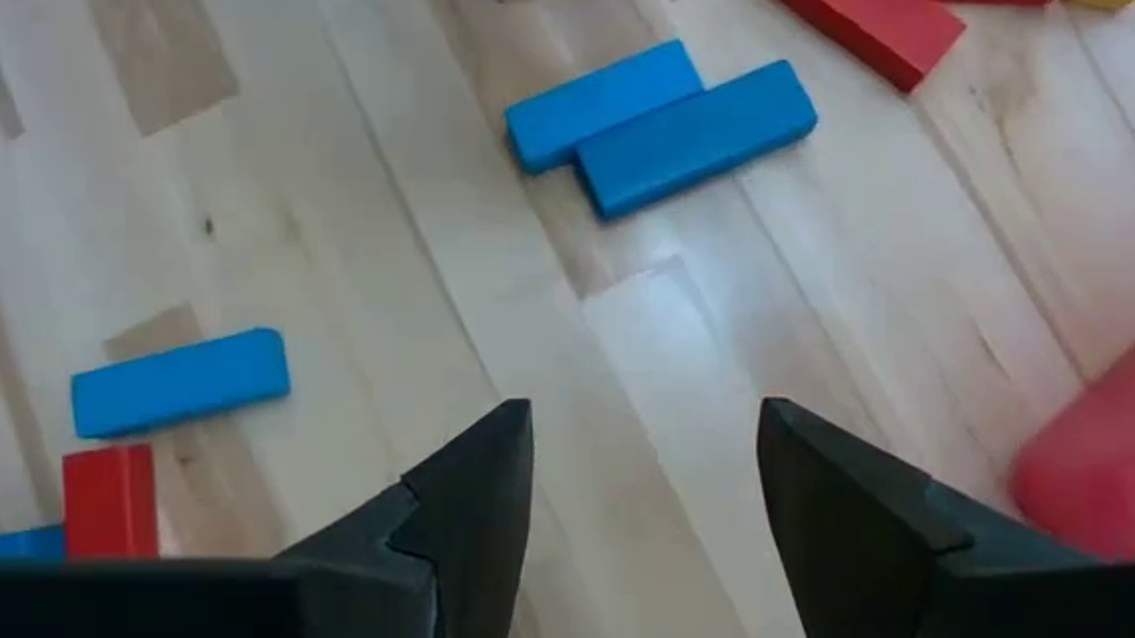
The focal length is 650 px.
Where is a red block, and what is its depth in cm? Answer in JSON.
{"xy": [108, 477], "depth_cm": 23.1}
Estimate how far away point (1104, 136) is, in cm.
25.6
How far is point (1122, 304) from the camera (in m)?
0.245
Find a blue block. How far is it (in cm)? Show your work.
Location: (699, 136)
Edges: (587, 185), (805, 91)
Apparent span = √((805 − 587)² + (185 − 91)²) = 237 px
Real span ≈ 9.1 cm
Depth = focal length × real span ÷ apparent span = 650 × 9.1 ÷ 237 = 25.0 cm
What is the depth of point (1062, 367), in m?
0.241
